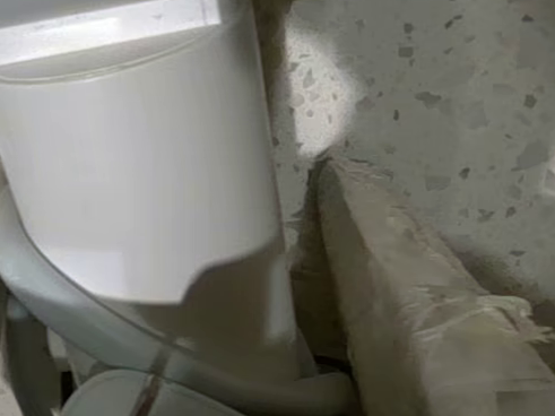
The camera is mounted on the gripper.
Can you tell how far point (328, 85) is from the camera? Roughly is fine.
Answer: 12 cm
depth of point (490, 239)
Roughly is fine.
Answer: 14 cm
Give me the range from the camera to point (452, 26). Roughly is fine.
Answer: 12 cm
